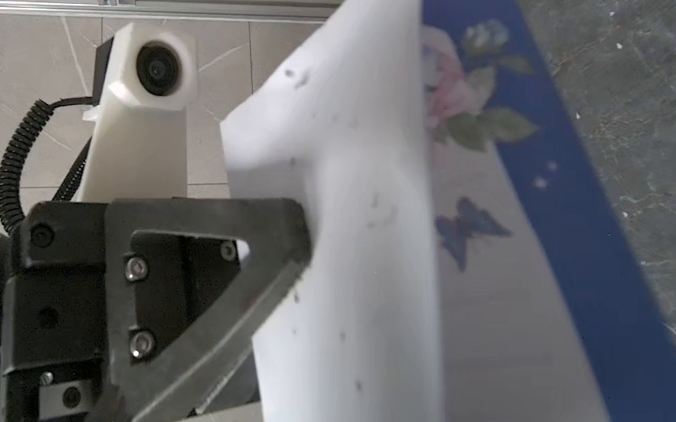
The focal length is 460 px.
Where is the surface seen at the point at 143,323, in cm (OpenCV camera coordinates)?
(-5.9, 3.2, 13.4)

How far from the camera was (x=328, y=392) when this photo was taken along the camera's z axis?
0.103 meters

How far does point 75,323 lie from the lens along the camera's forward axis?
0.136 metres

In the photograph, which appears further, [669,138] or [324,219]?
[669,138]

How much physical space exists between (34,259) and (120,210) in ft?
0.098

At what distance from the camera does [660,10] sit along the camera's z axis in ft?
1.186

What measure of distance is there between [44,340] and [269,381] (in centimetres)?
7.2

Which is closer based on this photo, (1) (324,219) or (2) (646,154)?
(1) (324,219)

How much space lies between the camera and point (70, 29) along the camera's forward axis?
61.7 centimetres

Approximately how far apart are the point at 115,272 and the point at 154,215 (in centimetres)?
2.3

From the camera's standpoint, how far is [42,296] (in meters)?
0.131

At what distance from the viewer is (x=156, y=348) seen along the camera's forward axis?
134 mm

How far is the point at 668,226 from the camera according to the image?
14.87 inches

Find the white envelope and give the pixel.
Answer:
(343,245)

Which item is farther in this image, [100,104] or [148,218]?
[100,104]

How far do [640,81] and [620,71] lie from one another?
0.049ft

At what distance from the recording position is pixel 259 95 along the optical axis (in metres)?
0.123

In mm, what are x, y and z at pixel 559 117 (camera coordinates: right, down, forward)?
(31, -13, 77)
